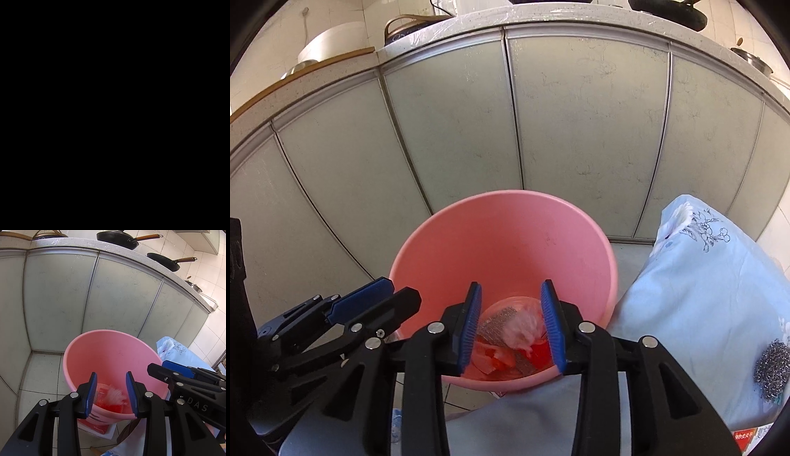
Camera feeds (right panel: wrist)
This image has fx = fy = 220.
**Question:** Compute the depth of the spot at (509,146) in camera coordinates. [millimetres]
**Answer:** It's about 562 millimetres away.

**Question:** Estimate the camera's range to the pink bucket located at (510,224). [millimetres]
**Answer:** I'd say 293 millimetres.

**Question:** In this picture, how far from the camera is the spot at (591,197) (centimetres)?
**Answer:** It's 62.8 centimetres away.

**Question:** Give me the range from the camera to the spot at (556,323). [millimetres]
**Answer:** Roughly 83 millimetres from the viewpoint.

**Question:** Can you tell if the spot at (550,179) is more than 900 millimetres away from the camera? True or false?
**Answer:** false

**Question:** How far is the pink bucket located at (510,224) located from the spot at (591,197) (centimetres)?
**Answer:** Close to 42.8 centimetres.

